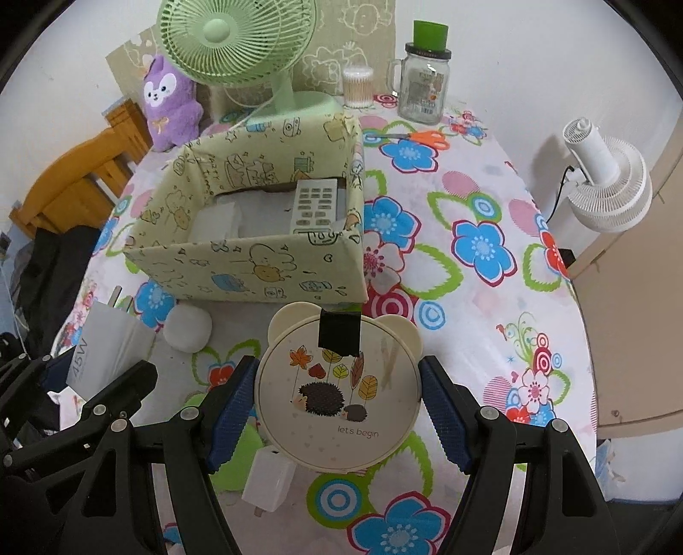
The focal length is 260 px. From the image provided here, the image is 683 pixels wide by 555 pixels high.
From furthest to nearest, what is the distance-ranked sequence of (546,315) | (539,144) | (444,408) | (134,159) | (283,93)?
(539,144) → (134,159) → (283,93) → (546,315) → (444,408)

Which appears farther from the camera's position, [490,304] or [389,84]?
[389,84]

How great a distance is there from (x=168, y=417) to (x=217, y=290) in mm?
140

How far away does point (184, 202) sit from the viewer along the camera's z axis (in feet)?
0.764

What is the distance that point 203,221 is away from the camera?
244 millimetres

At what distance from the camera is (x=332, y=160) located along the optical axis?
0.823 feet

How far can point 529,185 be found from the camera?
0.615m

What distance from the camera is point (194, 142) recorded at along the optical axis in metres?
0.223

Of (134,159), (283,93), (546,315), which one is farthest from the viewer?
(134,159)

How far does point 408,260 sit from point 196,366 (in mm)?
230

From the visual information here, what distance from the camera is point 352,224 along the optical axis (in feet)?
0.492

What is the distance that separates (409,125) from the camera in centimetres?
36.0

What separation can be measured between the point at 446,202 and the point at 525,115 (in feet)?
1.592

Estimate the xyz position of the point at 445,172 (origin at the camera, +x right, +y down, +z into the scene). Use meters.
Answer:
(0.140, -0.159, 0.304)

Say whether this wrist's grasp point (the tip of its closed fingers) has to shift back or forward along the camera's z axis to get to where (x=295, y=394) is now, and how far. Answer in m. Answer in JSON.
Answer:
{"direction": "back", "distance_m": 0.025}

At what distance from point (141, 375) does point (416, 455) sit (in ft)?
0.659

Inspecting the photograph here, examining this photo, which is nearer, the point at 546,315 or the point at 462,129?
the point at 546,315

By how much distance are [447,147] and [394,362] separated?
0.358 m

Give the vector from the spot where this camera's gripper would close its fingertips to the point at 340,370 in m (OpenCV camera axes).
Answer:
(-0.001, -0.004, -0.022)

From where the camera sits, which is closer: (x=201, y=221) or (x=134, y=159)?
(x=201, y=221)

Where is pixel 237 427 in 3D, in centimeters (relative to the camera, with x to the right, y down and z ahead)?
(-3.8, 5.0, 8.4)

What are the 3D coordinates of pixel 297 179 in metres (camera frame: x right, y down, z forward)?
(-0.047, -0.125, 0.273)

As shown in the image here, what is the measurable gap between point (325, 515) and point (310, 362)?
0.162 meters

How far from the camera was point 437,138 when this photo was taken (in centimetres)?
34.0

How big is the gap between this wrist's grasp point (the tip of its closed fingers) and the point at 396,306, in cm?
11.6

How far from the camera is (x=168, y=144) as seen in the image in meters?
0.388

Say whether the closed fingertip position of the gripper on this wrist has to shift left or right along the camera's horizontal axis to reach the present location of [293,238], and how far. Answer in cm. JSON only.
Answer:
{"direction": "left", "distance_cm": 2.8}
